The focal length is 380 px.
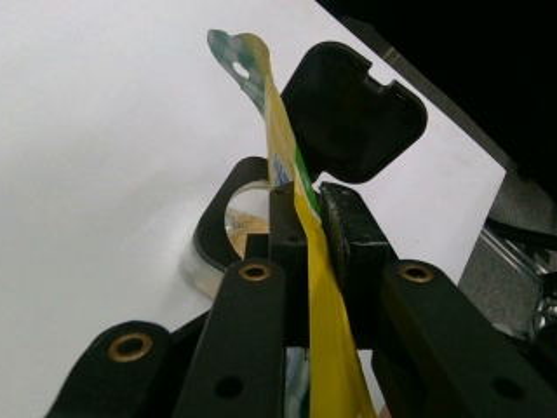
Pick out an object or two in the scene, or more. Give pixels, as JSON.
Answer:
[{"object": "clear jar", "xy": [241, 229]}]

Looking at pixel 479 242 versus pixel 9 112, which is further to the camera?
pixel 479 242

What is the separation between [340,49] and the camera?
182 mm

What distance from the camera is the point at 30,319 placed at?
229mm

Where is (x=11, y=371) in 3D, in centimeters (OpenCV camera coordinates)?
(-15.7, 9.6, 21.7)

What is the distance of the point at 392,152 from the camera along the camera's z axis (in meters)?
0.207

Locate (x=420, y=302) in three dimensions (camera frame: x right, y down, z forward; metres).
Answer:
(0.025, 0.016, 0.067)

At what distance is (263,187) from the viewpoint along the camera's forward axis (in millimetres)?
237

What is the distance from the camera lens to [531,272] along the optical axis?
1.337 metres

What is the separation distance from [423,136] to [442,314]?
39.0cm

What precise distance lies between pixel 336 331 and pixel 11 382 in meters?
0.231

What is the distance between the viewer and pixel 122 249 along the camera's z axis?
0.864 feet

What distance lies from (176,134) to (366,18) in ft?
3.419

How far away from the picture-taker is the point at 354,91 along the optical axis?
193 mm

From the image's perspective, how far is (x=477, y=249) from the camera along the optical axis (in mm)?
1317

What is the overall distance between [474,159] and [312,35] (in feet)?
0.757

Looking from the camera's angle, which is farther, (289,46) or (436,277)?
(289,46)

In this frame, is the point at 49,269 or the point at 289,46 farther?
the point at 289,46
